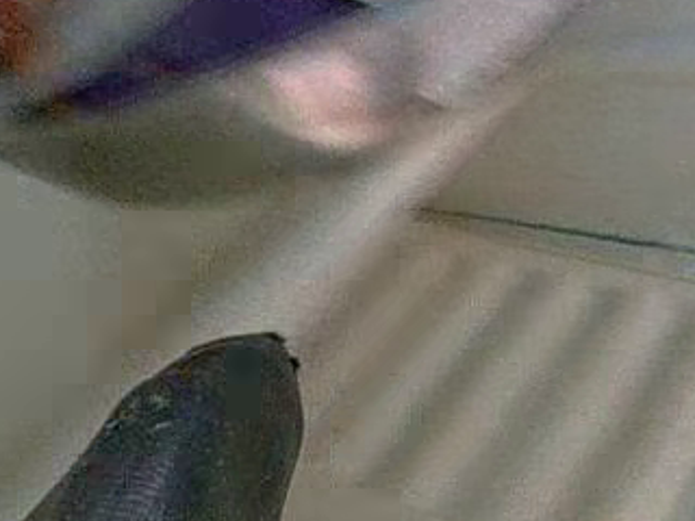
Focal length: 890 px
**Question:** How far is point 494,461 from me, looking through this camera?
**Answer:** 290 mm.

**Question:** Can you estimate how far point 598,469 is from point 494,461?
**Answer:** 36 mm.

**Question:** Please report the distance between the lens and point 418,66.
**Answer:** 136 mm.

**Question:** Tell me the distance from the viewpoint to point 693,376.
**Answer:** 293 mm.

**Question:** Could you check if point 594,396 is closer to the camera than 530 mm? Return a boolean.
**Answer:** True

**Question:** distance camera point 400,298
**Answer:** 372 mm.

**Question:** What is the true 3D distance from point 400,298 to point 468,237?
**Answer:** 45 mm.

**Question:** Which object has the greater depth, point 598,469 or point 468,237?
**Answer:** Point 468,237.

